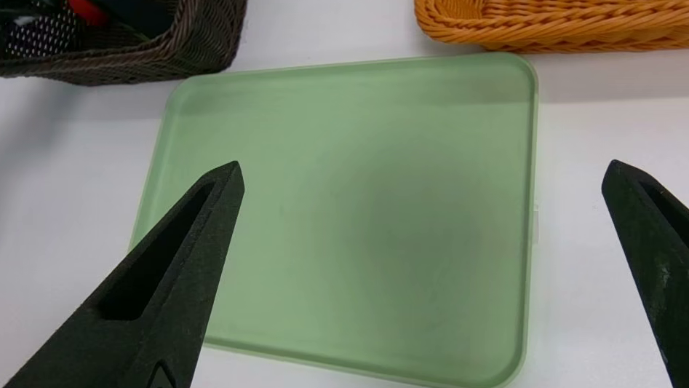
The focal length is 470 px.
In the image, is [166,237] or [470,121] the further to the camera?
[470,121]

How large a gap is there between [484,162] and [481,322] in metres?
0.126

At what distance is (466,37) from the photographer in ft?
1.058

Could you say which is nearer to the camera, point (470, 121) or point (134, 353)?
point (134, 353)

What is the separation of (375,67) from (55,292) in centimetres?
41.7

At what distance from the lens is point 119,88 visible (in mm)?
588

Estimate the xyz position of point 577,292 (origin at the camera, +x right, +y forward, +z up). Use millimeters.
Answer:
(165, 321, -70)

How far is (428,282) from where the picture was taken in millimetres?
365

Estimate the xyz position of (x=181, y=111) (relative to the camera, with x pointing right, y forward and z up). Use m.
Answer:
(-0.177, 0.532, 0.090)

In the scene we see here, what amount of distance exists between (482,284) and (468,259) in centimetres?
2.2

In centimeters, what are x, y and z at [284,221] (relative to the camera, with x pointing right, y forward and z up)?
(-5.4, 43.7, -2.5)

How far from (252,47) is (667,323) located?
499 millimetres

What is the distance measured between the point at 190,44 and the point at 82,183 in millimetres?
233

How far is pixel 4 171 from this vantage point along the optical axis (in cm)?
63.3

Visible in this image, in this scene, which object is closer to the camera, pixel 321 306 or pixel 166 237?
pixel 166 237

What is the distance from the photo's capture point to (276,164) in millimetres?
458

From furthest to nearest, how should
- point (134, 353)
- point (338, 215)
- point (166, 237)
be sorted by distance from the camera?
point (338, 215), point (166, 237), point (134, 353)

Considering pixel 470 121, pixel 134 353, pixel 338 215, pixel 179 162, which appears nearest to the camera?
pixel 134 353

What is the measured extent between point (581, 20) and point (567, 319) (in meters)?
0.201

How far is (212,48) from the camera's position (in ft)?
1.584

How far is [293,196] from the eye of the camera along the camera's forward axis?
440mm

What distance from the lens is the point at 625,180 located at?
102 millimetres

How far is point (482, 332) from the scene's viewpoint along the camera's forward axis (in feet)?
1.109
